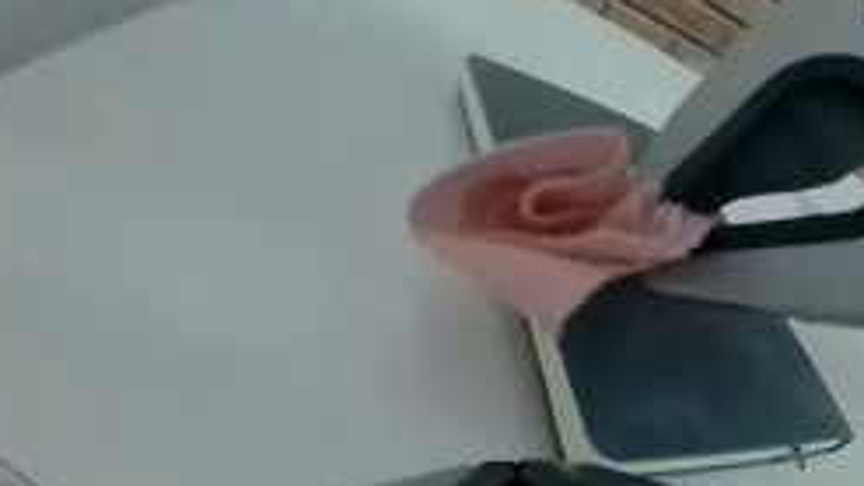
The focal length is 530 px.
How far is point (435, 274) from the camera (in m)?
0.169
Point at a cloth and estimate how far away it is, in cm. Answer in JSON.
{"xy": [550, 218], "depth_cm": 12.2}
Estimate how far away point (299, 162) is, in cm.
17.7
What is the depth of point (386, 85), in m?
0.245
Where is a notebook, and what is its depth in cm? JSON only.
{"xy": [659, 386], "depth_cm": 15.2}
